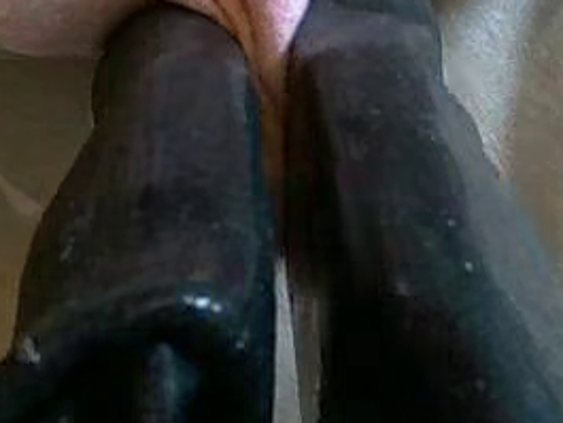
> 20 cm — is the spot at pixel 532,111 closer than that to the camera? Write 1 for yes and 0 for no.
1
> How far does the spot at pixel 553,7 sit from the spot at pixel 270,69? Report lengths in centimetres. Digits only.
5.6
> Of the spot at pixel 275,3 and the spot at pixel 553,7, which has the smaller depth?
spot at pixel 275,3
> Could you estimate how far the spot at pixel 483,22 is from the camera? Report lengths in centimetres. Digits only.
11.2
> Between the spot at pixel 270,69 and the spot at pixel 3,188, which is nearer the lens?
spot at pixel 270,69
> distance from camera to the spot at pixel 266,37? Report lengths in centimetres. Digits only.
7.7
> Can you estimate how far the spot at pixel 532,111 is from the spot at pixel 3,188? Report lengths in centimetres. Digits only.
7.0
